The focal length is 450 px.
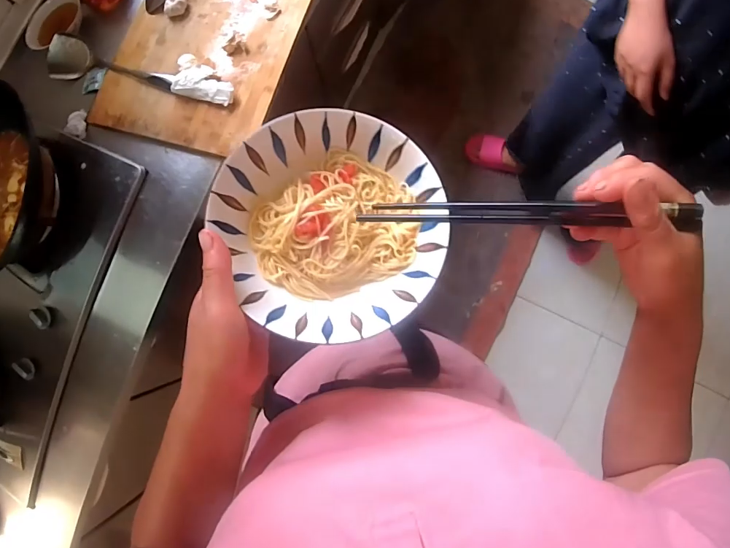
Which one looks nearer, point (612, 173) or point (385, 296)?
point (612, 173)

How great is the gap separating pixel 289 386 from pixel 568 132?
762 mm

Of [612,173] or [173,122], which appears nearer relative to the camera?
[612,173]

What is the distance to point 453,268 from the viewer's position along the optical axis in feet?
4.934

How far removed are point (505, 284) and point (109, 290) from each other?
117.1cm

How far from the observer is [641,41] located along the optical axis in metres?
0.452

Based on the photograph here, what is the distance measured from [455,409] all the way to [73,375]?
0.643 meters

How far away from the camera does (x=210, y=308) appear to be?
11.34 inches

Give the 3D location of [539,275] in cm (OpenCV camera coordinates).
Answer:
(56.3, 1.1, 137.0)

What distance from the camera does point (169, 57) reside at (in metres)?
0.642

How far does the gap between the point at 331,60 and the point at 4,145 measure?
2.580 feet

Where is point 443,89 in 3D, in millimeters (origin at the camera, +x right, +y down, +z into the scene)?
(288, -633, 1450)

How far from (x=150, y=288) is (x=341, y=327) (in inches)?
17.93

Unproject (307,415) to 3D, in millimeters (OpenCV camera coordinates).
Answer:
(-46, 122, 369)

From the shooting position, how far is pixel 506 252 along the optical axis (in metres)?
1.419

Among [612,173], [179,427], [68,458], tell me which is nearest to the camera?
[612,173]

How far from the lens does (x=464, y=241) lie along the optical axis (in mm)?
1481

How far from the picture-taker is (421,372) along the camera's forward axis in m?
0.410

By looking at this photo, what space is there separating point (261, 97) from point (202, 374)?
19.16 inches

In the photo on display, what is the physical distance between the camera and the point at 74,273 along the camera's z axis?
633 millimetres

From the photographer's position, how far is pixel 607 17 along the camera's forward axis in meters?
0.534

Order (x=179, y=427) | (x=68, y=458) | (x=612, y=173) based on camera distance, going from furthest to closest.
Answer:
(x=68, y=458) > (x=179, y=427) > (x=612, y=173)

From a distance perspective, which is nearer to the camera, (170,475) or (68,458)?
(170,475)
